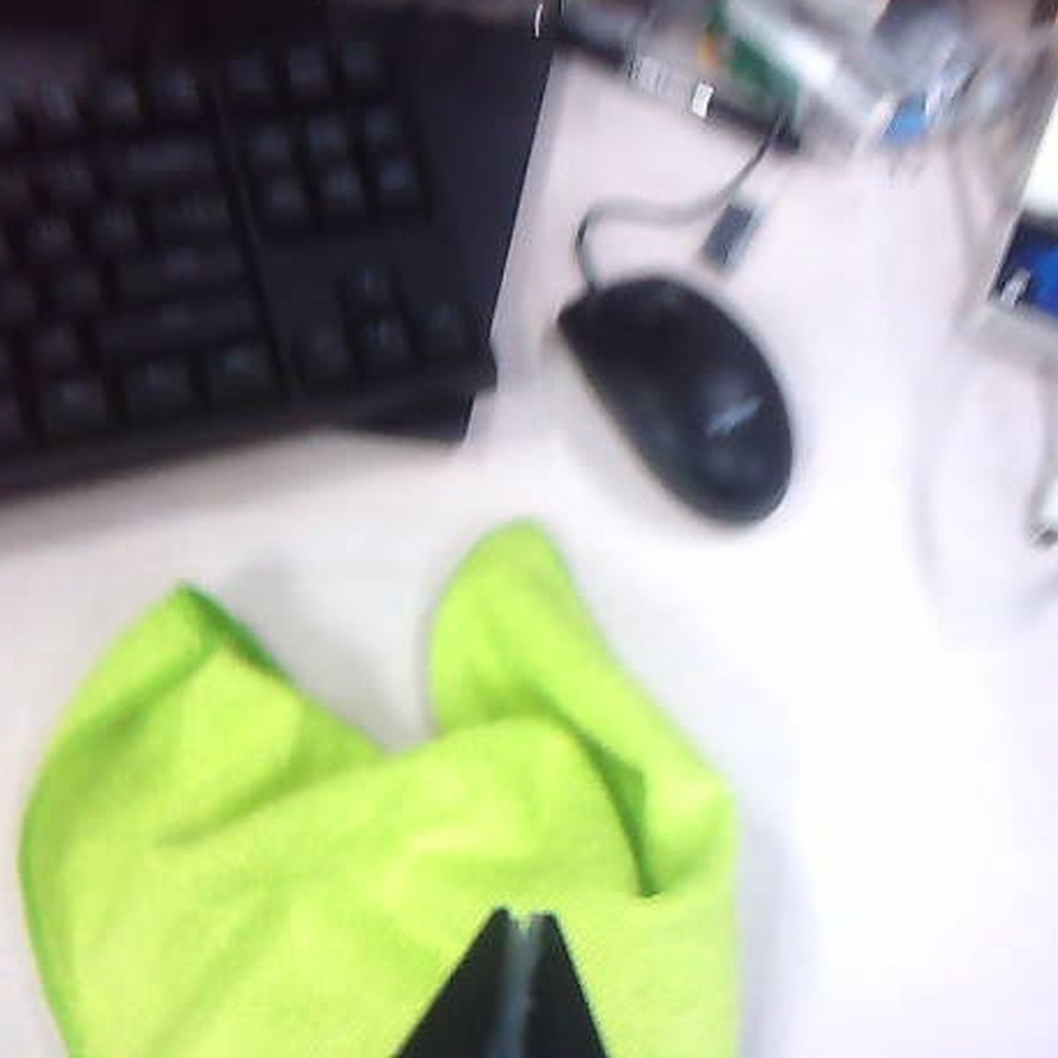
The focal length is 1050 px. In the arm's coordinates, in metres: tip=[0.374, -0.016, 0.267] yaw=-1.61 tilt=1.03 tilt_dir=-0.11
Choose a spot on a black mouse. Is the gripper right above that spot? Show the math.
Black mouse: at (680, 375)
Where the gripper would land: (487, 1049)
Gap right in the picture ~ 0.049 m
Gap up in the picture ~ 0.207 m
Picture right, in the arm's axes = (cos(yaw), sin(yaw)) = (cos(-1.61), sin(-1.61)) = (-0.039, -0.999)
Picture up, in the arm's axes = (-sin(yaw), cos(yaw)) = (0.999, -0.039)
Move = gap right * picture right + gap up * picture up = 0.049 * (-0.039, -0.999) + 0.207 * (0.999, -0.039) = (0.205, -0.057) m
New position = tip + move = (0.374, -0.016) + (0.205, -0.057) = (0.579, -0.073) m
Distance to move = sqrt(0.205**2 + (-0.057)**2) = 0.213 m
Lined up (within 0.02 m)? 0.213 >= 0.02, so no
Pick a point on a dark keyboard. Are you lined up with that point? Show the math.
Dark keyboard: at (160, 259)
Where the gripper would land: (487, 1049)
Gap right in the picture ~ -0.123 m
Gap up in the picture ~ 0.218 m
Picture right, in the arm's axes = (cos(yaw), sin(yaw)) = (cos(-1.61), sin(-1.61)) = (-0.039, -0.999)
Picture up, in the arm's axes = (-sin(yaw), cos(yaw)) = (0.999, -0.039)
Move = gap right * picture right + gap up * picture up = -0.123 * (-0.039, -0.999) + 0.218 * (0.999, -0.039) = (0.223, 0.114) m
New position = tip + move = (0.374, -0.016) + (0.223, 0.114) = (0.597, 0.098) m
Distance to move = sqrt(0.223**2 + 0.114**2) = 0.250 m
Lined up (within 0.02 m)? 0.250 >= 0.02, so no
